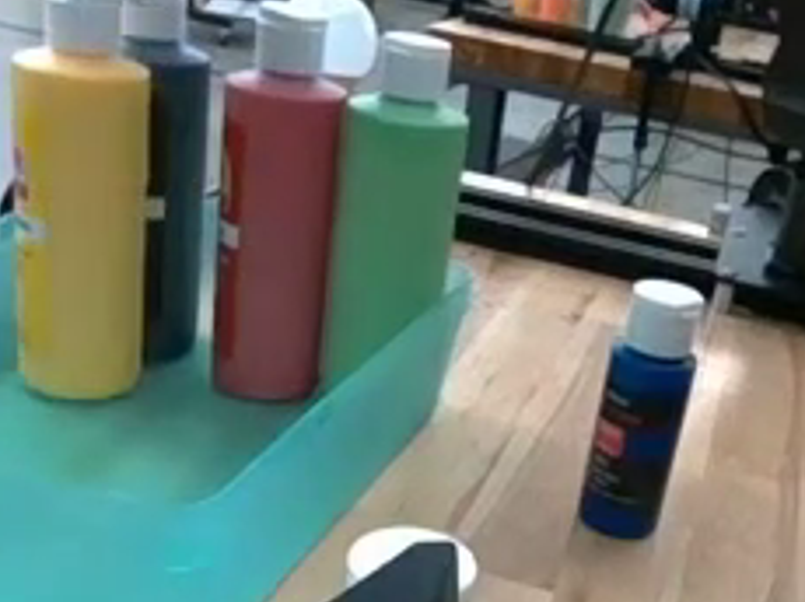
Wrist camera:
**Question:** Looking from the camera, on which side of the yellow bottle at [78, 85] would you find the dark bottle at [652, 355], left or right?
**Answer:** right

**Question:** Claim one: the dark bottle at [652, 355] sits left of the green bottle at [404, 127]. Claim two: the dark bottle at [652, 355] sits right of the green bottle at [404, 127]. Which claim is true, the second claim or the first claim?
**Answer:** the second claim

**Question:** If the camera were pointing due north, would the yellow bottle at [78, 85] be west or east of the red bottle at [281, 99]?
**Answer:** west

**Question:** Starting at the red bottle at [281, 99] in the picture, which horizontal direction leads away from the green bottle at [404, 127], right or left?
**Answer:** left

